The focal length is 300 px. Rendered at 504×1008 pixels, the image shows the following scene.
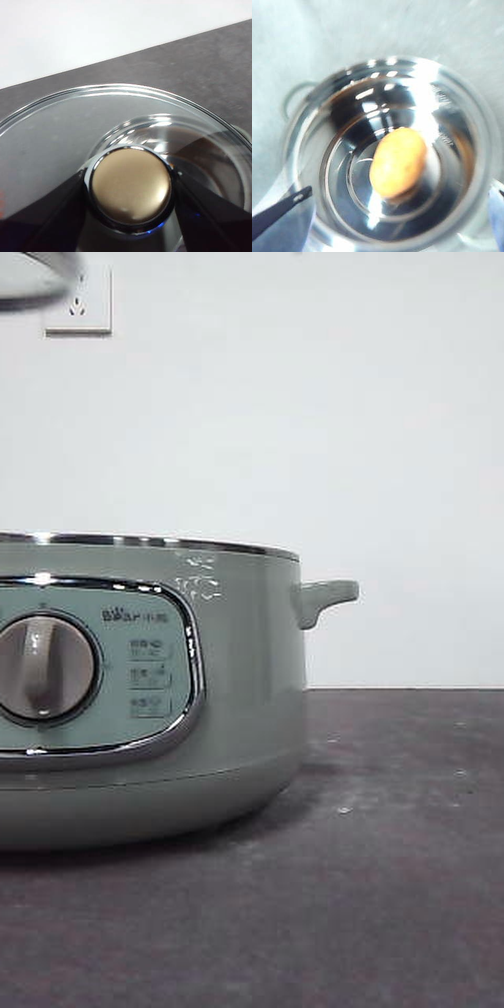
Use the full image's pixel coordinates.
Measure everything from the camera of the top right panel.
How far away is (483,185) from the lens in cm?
28.2

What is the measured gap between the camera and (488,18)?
530 mm

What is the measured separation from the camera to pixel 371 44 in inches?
21.75

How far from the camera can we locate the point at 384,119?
1.327 feet

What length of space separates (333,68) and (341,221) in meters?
0.283

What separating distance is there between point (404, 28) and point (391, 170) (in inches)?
12.60

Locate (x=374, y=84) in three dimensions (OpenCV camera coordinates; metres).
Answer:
(-0.003, -0.051, 0.369)

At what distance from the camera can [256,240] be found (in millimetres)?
87

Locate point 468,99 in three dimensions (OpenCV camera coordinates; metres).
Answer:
(0.100, -0.029, 0.321)

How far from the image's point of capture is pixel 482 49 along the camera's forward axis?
50.6 cm

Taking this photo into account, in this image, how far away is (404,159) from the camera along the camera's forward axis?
333 mm

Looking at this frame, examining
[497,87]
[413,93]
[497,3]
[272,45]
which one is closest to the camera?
[413,93]

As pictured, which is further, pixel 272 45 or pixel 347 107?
pixel 272 45

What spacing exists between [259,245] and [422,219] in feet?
1.015

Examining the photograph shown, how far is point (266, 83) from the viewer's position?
0.556 m

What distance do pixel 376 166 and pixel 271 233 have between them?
260 mm

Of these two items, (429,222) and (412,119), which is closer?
(429,222)
